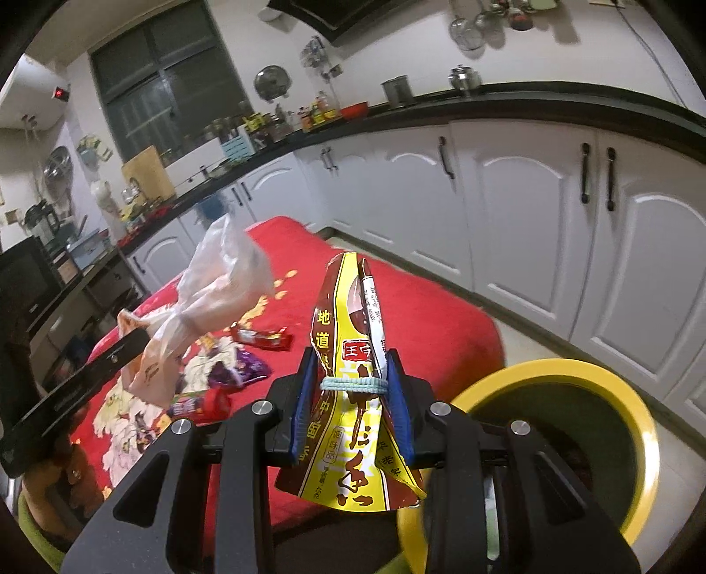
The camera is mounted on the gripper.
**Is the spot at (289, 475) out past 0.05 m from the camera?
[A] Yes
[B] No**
A

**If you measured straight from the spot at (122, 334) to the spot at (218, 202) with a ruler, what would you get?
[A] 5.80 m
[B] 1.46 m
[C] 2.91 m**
B

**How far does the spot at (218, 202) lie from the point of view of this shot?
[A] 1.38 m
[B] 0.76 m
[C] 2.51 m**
A

